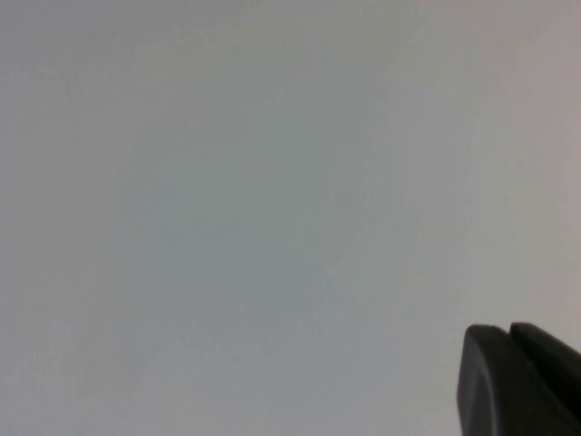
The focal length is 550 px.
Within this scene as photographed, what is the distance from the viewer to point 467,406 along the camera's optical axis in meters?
0.108

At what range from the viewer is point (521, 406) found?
3.08 inches

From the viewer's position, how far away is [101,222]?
51.3 centimetres

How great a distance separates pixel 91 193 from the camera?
0.511 metres

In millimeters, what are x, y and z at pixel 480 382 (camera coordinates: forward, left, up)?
(98, -34, -28)

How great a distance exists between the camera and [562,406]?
80mm

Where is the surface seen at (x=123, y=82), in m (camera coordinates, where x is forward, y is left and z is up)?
(0.501, 0.149, 0.130)

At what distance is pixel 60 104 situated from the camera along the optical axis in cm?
50.0

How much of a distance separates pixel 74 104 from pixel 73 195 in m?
0.083

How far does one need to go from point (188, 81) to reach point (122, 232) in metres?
0.153

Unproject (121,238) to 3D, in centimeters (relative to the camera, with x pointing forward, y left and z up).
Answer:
(51.5, 15.5, -1.2)

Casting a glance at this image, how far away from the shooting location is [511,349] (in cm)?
9.7

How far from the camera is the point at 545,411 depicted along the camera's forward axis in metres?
0.076

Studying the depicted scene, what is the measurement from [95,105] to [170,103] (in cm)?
6.7

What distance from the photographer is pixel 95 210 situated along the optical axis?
1.682 ft

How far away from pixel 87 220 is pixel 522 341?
47.0 cm
